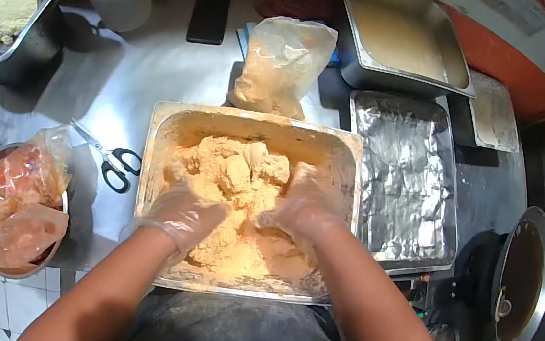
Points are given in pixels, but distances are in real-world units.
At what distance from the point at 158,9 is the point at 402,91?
0.60 metres

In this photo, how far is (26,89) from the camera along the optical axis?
488 millimetres

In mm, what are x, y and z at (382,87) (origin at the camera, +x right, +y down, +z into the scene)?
(261, -195, 650)

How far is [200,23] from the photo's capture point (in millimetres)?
606

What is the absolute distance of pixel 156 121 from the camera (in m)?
0.41

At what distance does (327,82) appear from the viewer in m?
0.65

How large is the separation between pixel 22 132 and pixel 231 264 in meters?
0.53

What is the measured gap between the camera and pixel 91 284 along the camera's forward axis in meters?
0.26

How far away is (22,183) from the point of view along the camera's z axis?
364 millimetres

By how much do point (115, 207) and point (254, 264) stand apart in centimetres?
27.9

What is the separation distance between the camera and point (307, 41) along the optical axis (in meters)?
0.48

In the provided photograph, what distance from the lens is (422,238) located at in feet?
2.02

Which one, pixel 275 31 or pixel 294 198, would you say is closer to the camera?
pixel 294 198

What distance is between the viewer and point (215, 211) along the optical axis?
0.39 meters

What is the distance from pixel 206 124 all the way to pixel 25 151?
32.4cm

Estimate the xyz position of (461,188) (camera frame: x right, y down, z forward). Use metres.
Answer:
(0.691, 0.037, 0.929)

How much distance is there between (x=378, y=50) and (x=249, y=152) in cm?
39.5

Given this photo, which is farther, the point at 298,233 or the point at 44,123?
the point at 44,123

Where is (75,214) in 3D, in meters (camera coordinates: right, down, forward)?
(-0.376, 0.076, 0.484)

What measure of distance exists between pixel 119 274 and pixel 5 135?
51.2cm
